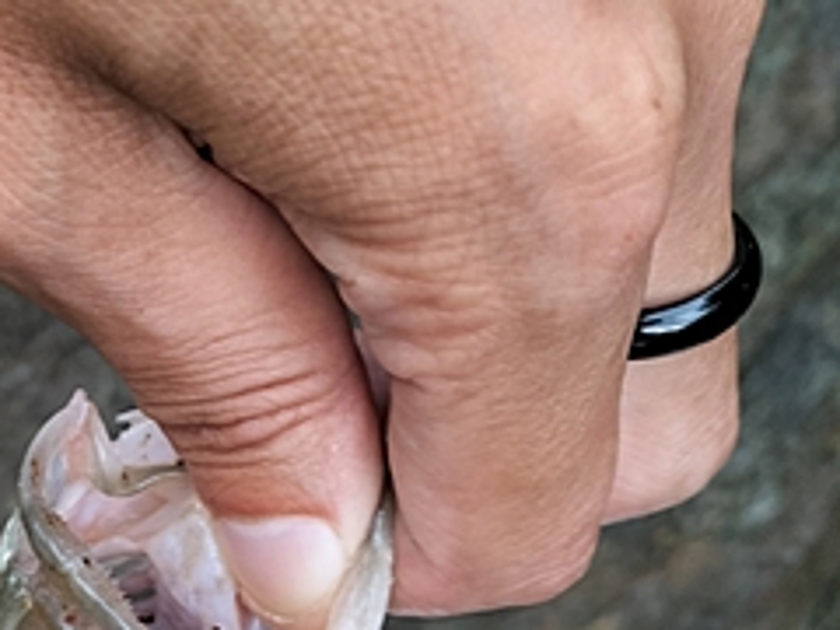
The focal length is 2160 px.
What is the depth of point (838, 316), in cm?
34.3
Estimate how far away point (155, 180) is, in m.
0.188
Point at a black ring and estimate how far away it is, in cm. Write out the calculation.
Location: (705, 306)
Endpoints: (628, 355), (761, 253)
Span in the image = sqrt((761 - 628)**2 + (355 - 253)**2) = 168 px
True span ~ 1.9 cm
Distance from the camera = focal length * true span / span in the image = 2160 * 1.9 / 168 = 24.4 cm
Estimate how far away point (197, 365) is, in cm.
20.1
